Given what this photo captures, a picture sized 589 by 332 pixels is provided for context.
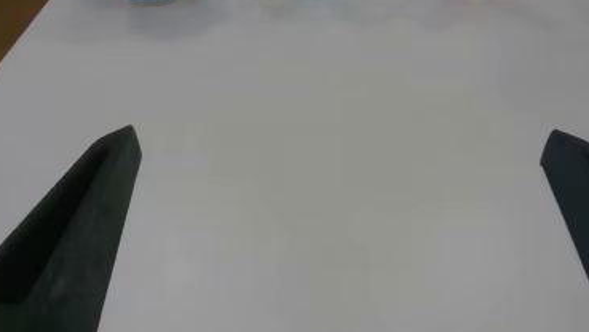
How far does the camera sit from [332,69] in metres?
0.404

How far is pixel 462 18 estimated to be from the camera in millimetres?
462

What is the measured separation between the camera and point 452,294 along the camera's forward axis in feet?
0.848

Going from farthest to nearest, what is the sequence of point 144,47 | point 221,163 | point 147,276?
point 144,47, point 221,163, point 147,276

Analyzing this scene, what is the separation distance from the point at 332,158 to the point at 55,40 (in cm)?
27.3

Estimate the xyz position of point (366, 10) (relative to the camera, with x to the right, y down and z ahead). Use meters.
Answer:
(0.067, -0.144, 0.475)

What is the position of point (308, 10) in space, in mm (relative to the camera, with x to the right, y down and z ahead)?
(13, -143, 473)

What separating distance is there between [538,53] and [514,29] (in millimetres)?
41

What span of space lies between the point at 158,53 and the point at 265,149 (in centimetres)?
15.1

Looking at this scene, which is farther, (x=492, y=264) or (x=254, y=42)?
(x=254, y=42)

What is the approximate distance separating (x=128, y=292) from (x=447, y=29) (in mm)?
340

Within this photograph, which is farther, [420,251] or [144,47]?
[144,47]

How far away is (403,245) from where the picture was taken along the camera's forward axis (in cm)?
28.0

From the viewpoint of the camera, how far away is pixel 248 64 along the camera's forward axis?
0.409m

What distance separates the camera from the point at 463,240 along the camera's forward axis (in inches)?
11.13

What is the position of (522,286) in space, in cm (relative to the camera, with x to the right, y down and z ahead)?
(11.7, 6.2, 26.1)

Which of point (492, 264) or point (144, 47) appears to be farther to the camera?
point (144, 47)

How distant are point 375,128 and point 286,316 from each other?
153 millimetres

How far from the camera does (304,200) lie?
0.305 metres

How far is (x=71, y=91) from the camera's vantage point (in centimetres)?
38.5

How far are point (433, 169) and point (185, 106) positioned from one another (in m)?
0.178

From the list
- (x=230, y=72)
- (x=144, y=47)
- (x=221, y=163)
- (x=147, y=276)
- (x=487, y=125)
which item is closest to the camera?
(x=147, y=276)

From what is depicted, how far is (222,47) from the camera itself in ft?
1.409
